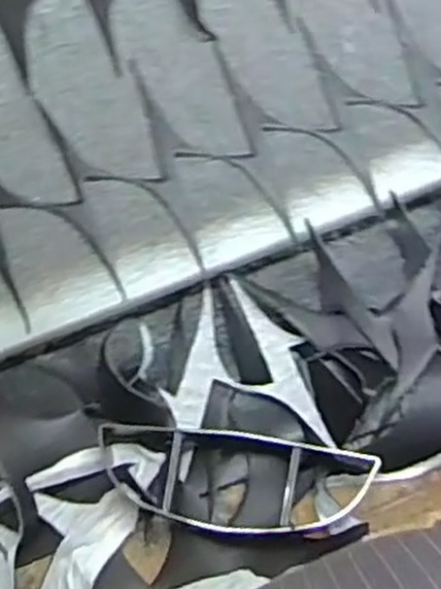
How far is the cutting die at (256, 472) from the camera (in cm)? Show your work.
Edges: (101, 462), (373, 481)
True size ≈ 17.7 cm
Size in the image = √((373 - 101)² + (481 - 462)²) = 273 px
Focal length ≈ 770 px
Distance = focal length × true size / size in the image = 770 × 17.7 / 273 = 49.9 cm
